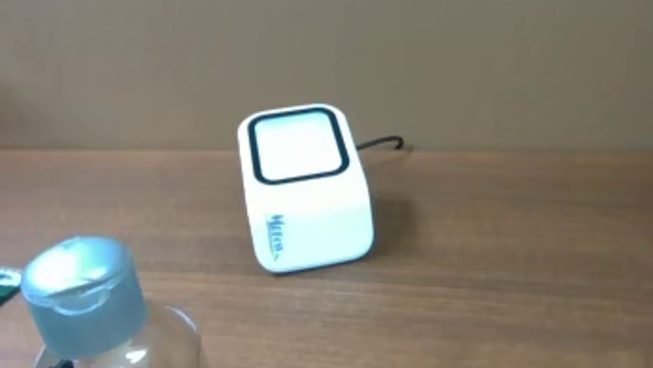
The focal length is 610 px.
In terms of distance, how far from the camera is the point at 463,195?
0.535 m

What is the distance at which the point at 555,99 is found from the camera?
572 mm

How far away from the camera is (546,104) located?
0.577 metres

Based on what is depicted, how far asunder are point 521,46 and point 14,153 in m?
0.595

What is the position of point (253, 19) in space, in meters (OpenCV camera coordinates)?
(-0.071, -0.165, 0.618)

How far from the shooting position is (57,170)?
2.276ft

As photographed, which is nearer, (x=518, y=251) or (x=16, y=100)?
(x=518, y=251)

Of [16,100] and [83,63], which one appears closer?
[83,63]

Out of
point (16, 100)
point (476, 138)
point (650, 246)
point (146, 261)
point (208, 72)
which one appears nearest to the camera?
point (650, 246)

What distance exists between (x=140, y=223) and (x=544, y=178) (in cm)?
36.6

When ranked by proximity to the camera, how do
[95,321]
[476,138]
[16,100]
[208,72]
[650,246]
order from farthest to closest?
[16,100] → [208,72] → [476,138] → [650,246] → [95,321]

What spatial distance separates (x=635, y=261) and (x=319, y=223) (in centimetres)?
22.6

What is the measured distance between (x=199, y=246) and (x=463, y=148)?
283mm

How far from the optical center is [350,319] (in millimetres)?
403

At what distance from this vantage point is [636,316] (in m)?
0.367

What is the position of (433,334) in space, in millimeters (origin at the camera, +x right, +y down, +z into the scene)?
(67, 94, 379)

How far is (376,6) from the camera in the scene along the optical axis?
1.896 feet

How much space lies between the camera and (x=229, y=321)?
418mm

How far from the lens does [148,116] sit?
708 millimetres

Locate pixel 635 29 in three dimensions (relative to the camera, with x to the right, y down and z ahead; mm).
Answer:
(276, -139, 523)

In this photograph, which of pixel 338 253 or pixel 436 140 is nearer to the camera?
pixel 338 253

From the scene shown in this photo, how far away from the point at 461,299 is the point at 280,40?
0.338 meters

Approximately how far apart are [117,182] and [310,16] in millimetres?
260
